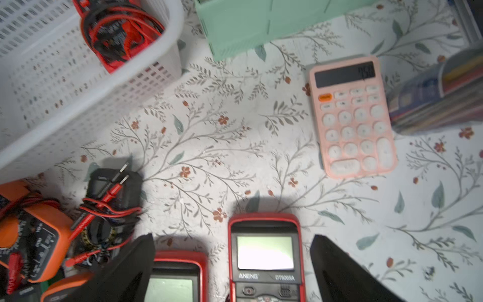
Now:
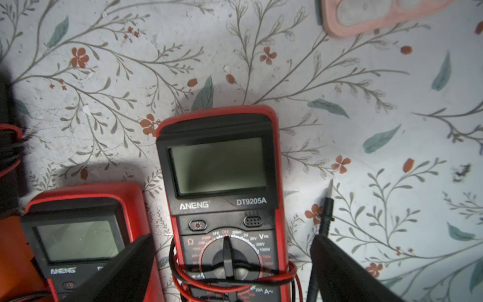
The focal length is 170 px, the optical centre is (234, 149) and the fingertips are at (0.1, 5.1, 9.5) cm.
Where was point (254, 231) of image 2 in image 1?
[286, 300]
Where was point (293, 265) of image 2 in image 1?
out of view
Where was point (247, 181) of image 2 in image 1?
[282, 264]
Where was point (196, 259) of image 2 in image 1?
out of view
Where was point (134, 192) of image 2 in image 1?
[205, 260]
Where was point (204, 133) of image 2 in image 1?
[258, 230]
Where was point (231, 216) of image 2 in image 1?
[271, 286]
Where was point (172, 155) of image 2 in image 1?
[237, 241]
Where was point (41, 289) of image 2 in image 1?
out of view
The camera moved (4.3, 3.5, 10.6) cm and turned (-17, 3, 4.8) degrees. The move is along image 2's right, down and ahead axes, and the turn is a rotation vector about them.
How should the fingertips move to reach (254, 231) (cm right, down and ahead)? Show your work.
Match in image 1: (286, 300)
Lens distortion: small
Corrected for the turn = (286, 300) rotated by (17, -3, -4.8) degrees = (276, 222)
Disparity in x = 276 − 254 = 22 px
Pixels from centre = 276 − 234 = 42 px
Depth = (focal length × move right − pixels from centre × move ahead) ÷ disparity = (170 × 4.3 − 42 × 10.6) ÷ 22 = (731 − 445.2) ÷ 22 = 285.8 ÷ 22 = 13.0 cm
Right of the camera ≈ 1.5 cm
Down from the camera ≈ 5.9 cm
Offset = (right, down, depth) − fingertips = (1.5, 5.9, 13.0) − (0.1, 5.1, 9.5) = (1.4, 0.8, 3.5) cm
Between the fingers? no
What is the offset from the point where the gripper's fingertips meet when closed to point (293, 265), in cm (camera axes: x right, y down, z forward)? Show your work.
Match in image 1: out of view, so can't triangulate
Depth by eye ≈ 14.0 cm
Right of the camera ≈ 4.9 cm
Down from the camera ≈ 9.0 cm
Offset = (right, down, depth) − fingertips = (4.9, 9.0, 14.0) − (0.1, 5.1, 9.5) = (4.8, 3.9, 4.5) cm
Between the fingers? no
